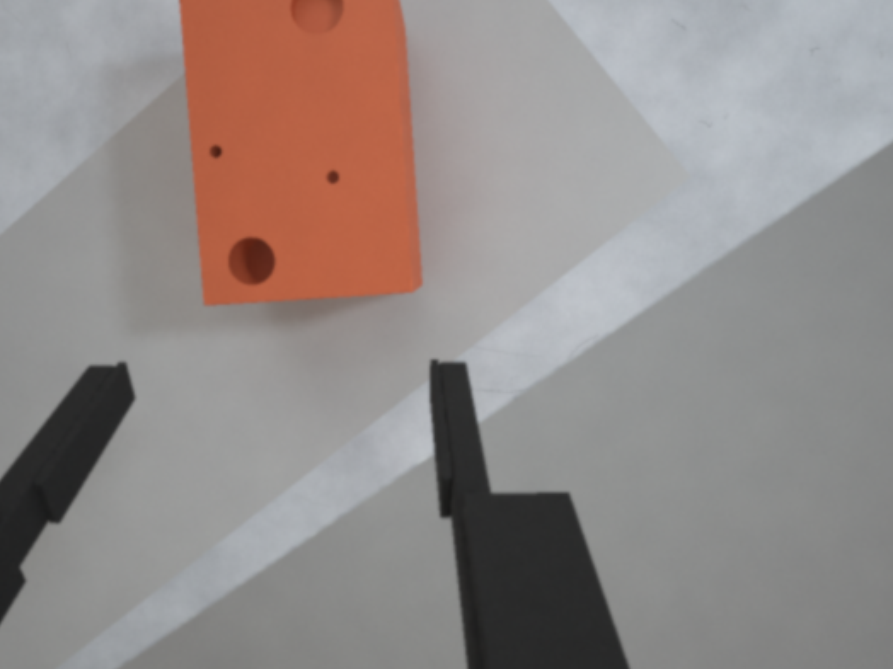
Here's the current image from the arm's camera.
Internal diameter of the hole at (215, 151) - 0.2 inches
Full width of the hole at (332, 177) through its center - 0.2 inches
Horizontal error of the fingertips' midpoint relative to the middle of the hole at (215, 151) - 3.5 inches
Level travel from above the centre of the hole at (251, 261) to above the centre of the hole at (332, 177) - 1.8 inches
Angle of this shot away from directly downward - 7 deg
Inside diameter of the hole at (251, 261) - 0.8 inches
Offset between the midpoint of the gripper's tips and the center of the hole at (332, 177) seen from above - 2.4 inches
